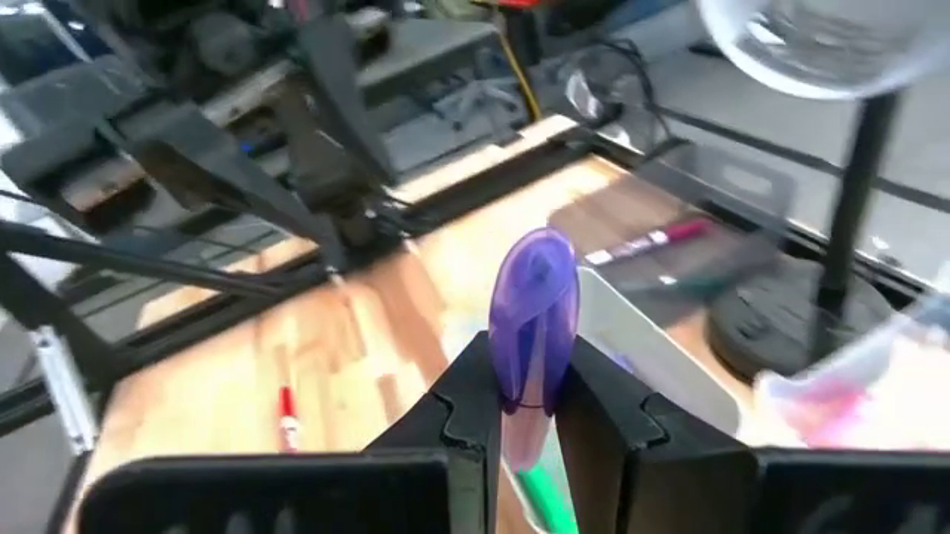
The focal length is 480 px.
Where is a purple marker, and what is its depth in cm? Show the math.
Position in the image: (536, 297)
Edge pixels: (490, 346), (570, 352)
Apparent size = √((570 − 490)² + (352 − 346)²) = 80 px
True size ≈ 1.4 cm
Depth = focal length × true size ÷ apparent size = 480 × 1.4 ÷ 80 = 8.4 cm
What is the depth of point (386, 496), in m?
0.036
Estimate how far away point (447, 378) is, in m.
0.080
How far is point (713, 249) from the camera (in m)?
0.486
